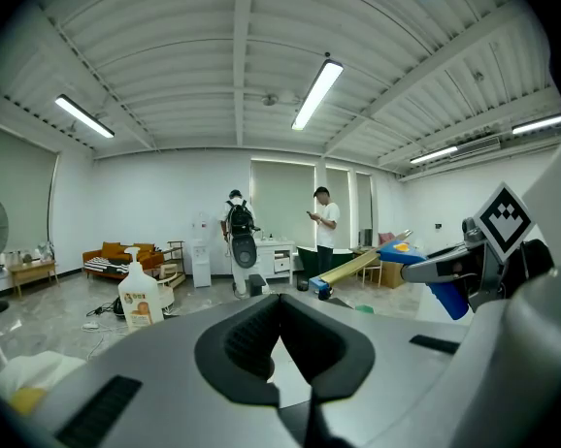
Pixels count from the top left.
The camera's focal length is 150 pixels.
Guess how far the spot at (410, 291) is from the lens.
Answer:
2.08 m
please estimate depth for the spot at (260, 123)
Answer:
2.51 m
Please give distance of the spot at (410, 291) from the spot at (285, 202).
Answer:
3.19 m
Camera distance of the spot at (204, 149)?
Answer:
2.93 m
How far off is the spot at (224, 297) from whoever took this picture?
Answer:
2.17 m
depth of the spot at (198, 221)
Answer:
2.50 m
